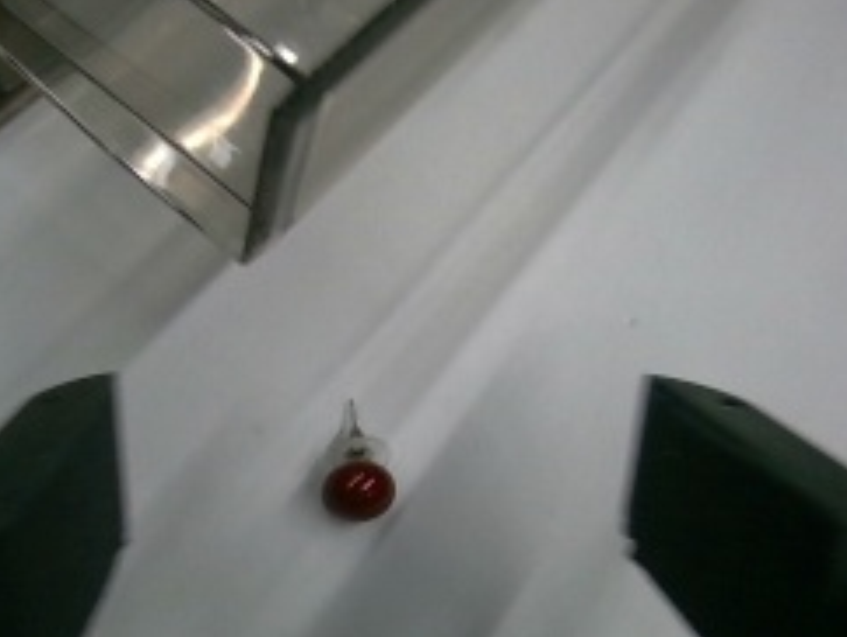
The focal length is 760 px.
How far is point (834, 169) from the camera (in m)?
0.16
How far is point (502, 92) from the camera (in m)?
0.16
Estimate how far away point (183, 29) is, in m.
0.08
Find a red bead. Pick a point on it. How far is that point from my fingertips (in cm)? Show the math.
Where the fingertips would meet: pixel (376, 425), depth ≈ 11.4 cm
Red bead: pixel (358, 481), depth ≈ 11.9 cm
Ahead = object depth − fingertip depth = 11.9 − 11.4 = 0.5 cm
Right of the fingertips ≈ -0.2 cm
Down from the fingertips ≈ 0.9 cm
Distance = √(ahead² + right² + down²) = √(0.5² + (-0.2)² + 0.9²) = 1.0 cm
